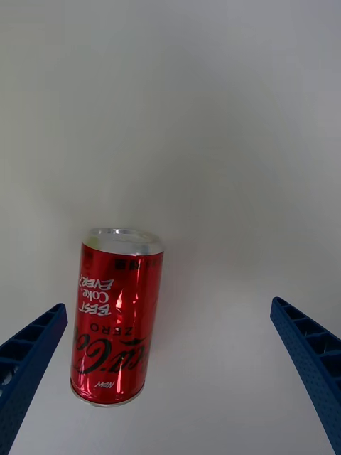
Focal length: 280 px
How much jaw opening does the small red aluminium soda can require?
Answer:
4.9 centimeters
What depth would a depth sensor at the camera report for the small red aluminium soda can?
Answer:
16.2 centimeters
Actual length of the small red aluminium soda can, please.
Answer:
11.5 centimeters
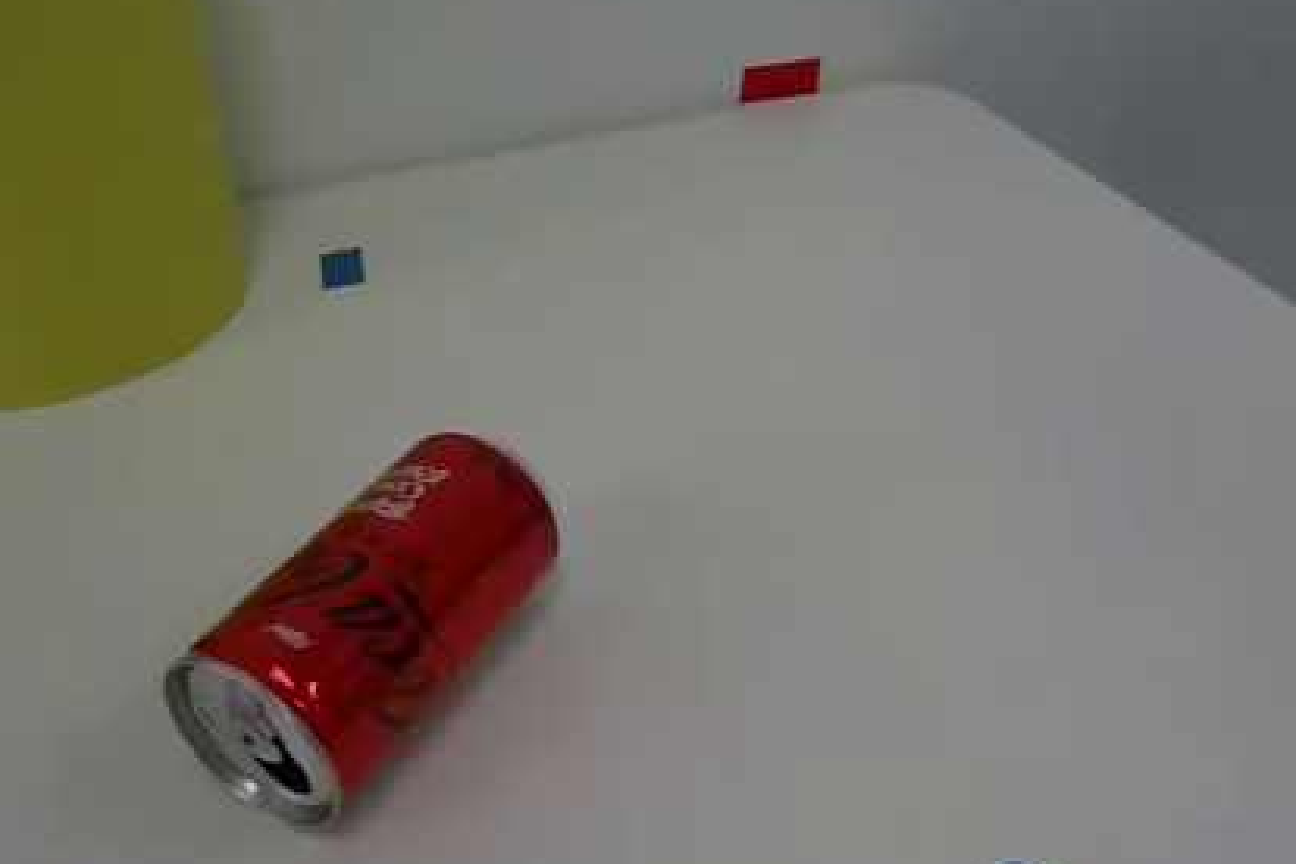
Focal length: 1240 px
How much jaw opening does the can require?
Answer:
5.0 centimeters
What depth would a depth sensor at the camera report for the can?
Answer:
28.7 centimeters
Actual length of the can, please.
Answer:
11.2 centimeters
